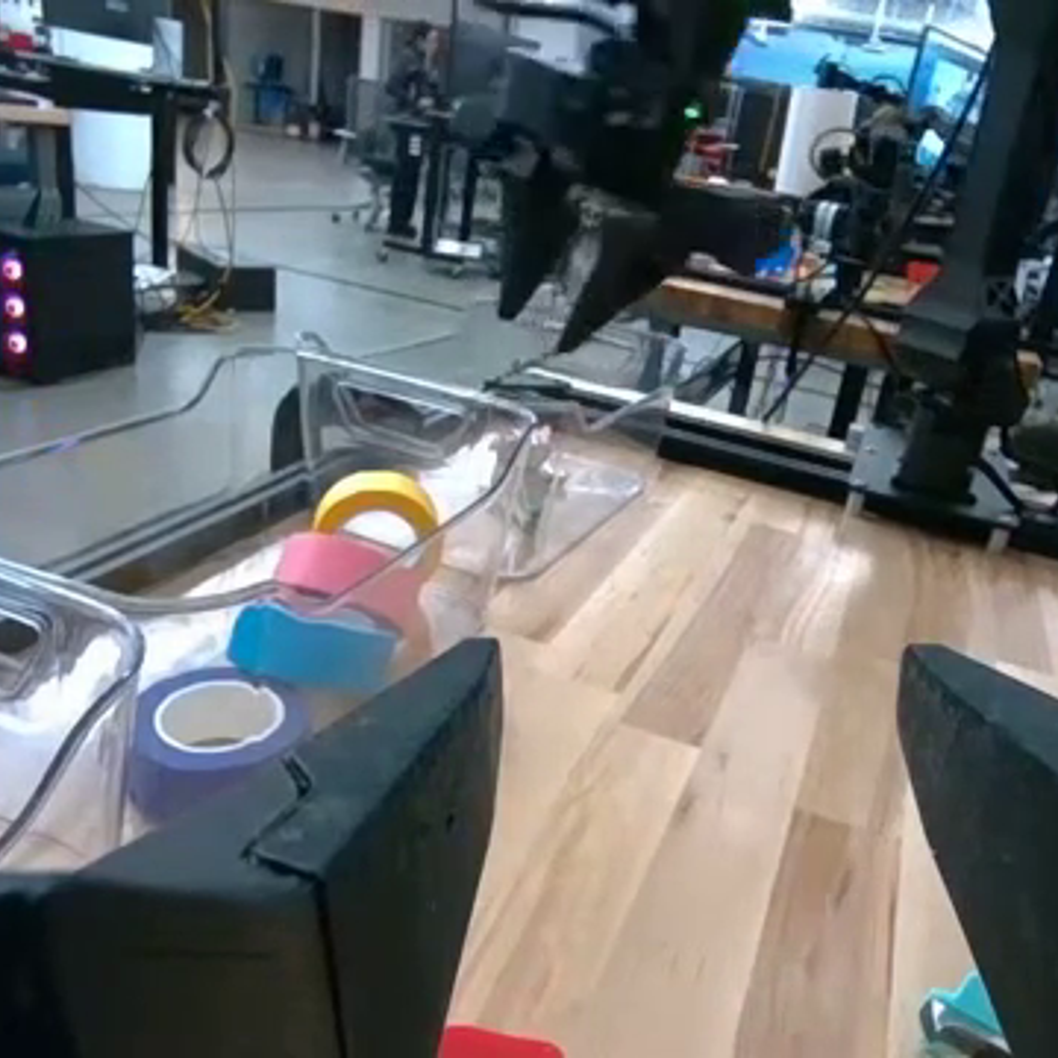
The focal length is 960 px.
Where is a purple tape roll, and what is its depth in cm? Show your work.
Position in the image: (224, 721)
Edges: (131, 768), (281, 687)
Span in pixels = sqrt((281 - 131)^2 + (768 - 687)^2) = 170 px
True span: about 5.6 cm
Distance from the camera = focal length * true span / span in pixels = 960 * 5.6 / 170 = 31.6 cm
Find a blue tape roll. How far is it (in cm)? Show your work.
Position in the image: (292, 648)
Edges: (232, 636), (393, 656)
Span in pixels = sqrt((393 - 232)^2 + (656 - 636)^2) = 162 px
True span: about 6.2 cm
Distance from the camera = focal length * true span / span in pixels = 960 * 6.2 / 162 = 36.7 cm
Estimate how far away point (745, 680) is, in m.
0.477
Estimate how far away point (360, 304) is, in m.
4.657
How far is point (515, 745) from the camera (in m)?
0.397
